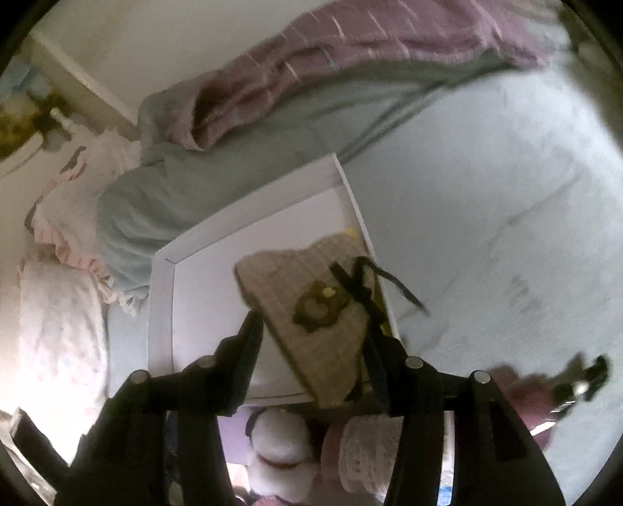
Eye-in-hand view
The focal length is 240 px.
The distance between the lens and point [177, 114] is 47.5 centimetres.
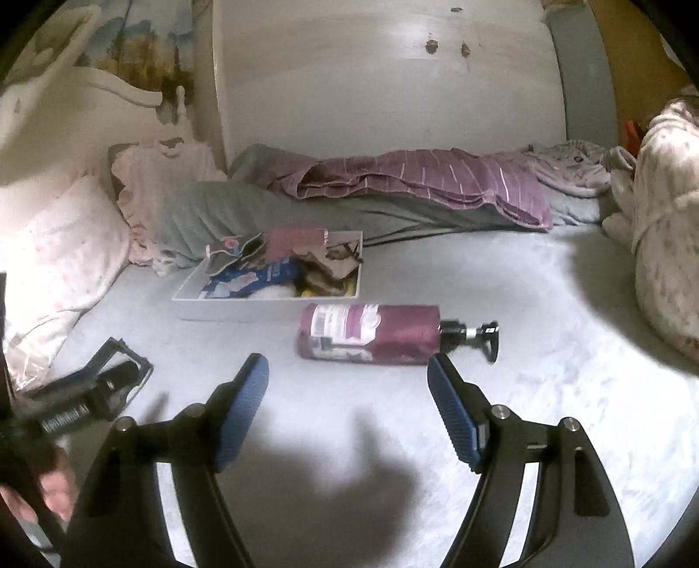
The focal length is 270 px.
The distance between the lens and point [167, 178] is 77.1 centimetres.
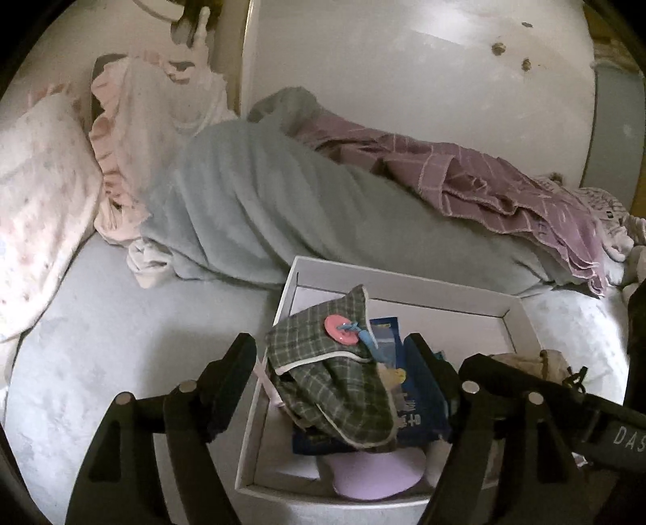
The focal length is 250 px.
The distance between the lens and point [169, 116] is 45.7 centimetres.
